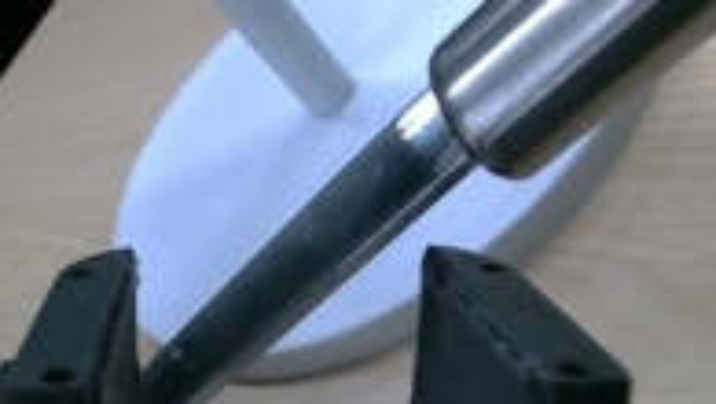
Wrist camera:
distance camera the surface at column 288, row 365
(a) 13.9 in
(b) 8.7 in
b
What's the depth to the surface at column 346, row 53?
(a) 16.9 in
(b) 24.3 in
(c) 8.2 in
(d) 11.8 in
d
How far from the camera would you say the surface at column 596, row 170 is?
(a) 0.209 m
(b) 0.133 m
a
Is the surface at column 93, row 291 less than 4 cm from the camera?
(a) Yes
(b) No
b
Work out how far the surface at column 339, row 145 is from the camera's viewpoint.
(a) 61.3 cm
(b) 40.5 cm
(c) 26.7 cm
c
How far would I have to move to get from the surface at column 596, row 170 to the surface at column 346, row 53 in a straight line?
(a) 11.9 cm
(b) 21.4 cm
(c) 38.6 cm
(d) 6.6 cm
a
